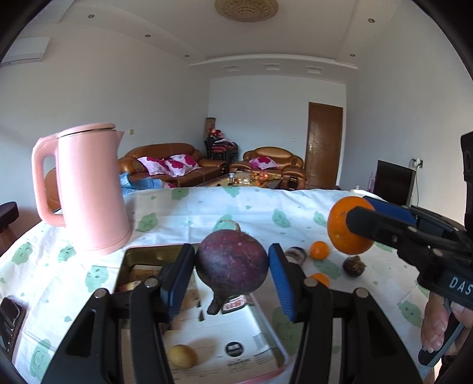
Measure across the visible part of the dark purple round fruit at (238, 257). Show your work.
Real span ≈ 4.5 cm
Endpoints: (201, 280), (261, 244)
Span in pixels = √((261 - 201)² + (280 - 244)²) = 70 px
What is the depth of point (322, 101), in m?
3.45
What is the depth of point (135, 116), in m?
2.42
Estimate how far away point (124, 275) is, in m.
0.19
